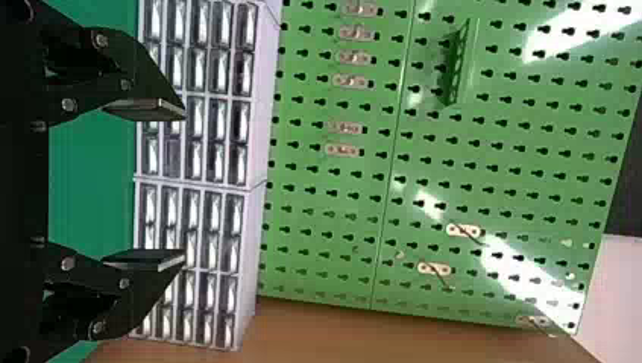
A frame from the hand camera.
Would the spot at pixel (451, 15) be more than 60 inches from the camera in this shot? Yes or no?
no
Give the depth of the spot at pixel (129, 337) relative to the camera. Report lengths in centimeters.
About 64.7 centimeters.
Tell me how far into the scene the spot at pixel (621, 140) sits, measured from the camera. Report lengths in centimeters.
69.5 centimeters from the camera.
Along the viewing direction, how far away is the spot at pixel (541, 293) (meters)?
The spot at pixel (541, 293) sits about 0.759 meters away.
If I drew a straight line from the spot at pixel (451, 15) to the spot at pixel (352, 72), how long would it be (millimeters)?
Best guess: 235 millimeters.
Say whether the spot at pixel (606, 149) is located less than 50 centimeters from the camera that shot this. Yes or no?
no
